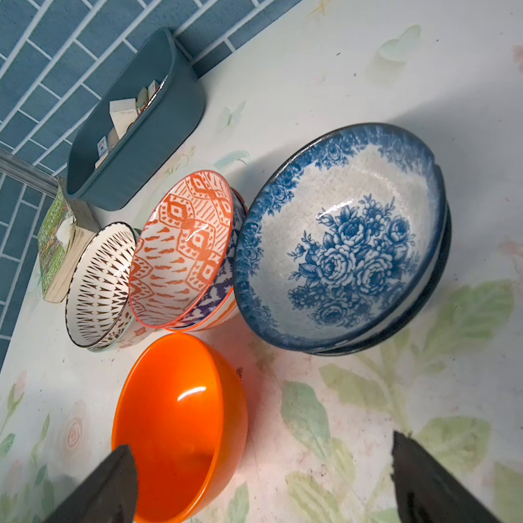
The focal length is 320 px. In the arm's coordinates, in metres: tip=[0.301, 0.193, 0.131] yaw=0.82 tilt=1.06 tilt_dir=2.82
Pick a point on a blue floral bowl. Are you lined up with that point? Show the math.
Blue floral bowl: at (345, 219)
Going straight down, the gripper lands at: (388, 449)
Error right in the image ≈ 0.005 m (measured in the arm's xy plane; from this camera angle, the point appears left of the landing spot)
Error up in the image ≈ 0.125 m
Image right, in the arm's axes = (cos(yaw), sin(yaw)) = (cos(0.82), sin(0.82)) = (0.682, 0.731)
Image up, in the arm's axes = (-sin(yaw), cos(yaw)) = (-0.731, 0.682)
Move = error right × image right + error up × image up = 0.005 × (0.682, 0.731) + 0.125 × (-0.731, 0.682) = (-0.088, 0.089) m
Target = tip + move = (0.301, 0.193) + (-0.088, 0.089) = (0.213, 0.282) m
Distance to move = √((-0.088)² + 0.089²) = 0.125 m
Lined up (within 0.02 m)? 0.125 ≥ 0.02, so no
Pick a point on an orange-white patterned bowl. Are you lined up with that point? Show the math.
Orange-white patterned bowl: at (181, 248)
Going straight down, the gripper lands at: (388, 449)
Error right in the image ≈ -0.146 m
Error up in the image ≈ 0.150 m
Image right, in the arm's axes = (cos(yaw), sin(yaw)) = (cos(0.82), sin(0.82)) = (0.682, 0.731)
Image up, in the arm's axes = (-sin(yaw), cos(yaw)) = (-0.731, 0.682)
Move = error right × image right + error up × image up = -0.146 × (0.682, 0.731) + 0.150 × (-0.731, 0.682) = (-0.209, -0.004) m
Target = tip + move = (0.301, 0.193) + (-0.209, -0.004) = (0.092, 0.189) m
Distance to move = √((-0.209)² + (-0.004)²) = 0.209 m
Lined up (within 0.02 m)? 0.209 ≥ 0.02, so no
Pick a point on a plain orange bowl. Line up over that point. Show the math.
Plain orange bowl: at (181, 422)
Going straight down, the gripper lands at: (388, 449)
Error right in the image ≈ -0.154 m
Error up in the image ≈ 0.015 m
Image right, in the arm's axes = (cos(yaw), sin(yaw)) = (cos(0.82), sin(0.82)) = (0.682, 0.731)
Image up, in the arm's axes = (-sin(yaw), cos(yaw)) = (-0.731, 0.682)
Move = error right × image right + error up × image up = -0.154 × (0.682, 0.731) + 0.015 × (-0.731, 0.682) = (-0.116, -0.102) m
Target = tip + move = (0.301, 0.193) + (-0.116, -0.102) = (0.185, 0.091) m
Distance to move = √((-0.116)² + (-0.102)²) = 0.154 m
Lined up before moving (within 0.02 m)? 0.154 ≥ 0.02, so no
